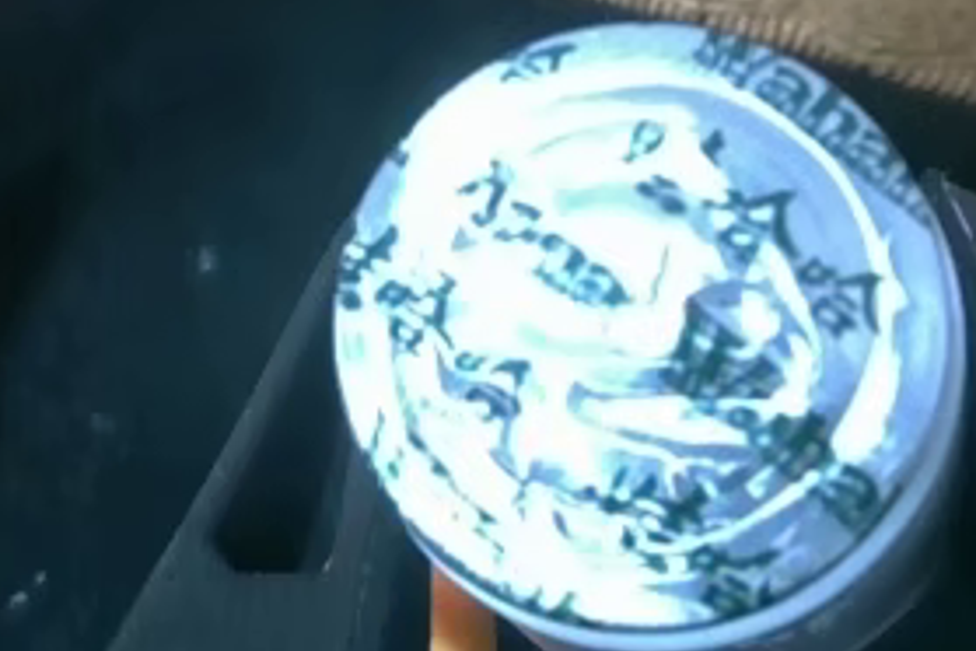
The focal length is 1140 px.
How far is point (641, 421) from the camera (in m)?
0.082
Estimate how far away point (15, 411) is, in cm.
22.4
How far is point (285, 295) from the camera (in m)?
0.220
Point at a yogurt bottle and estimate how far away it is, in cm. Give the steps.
Location: (652, 327)
Endpoints: (392, 499), (936, 226)
Apparent size = √((936 - 392)² + (499 - 226)²) = 609 px
Actual size ≈ 4.7 cm
Distance = focal length · actual size / apparent size = 1140 · 4.7 / 609 = 8.8 cm
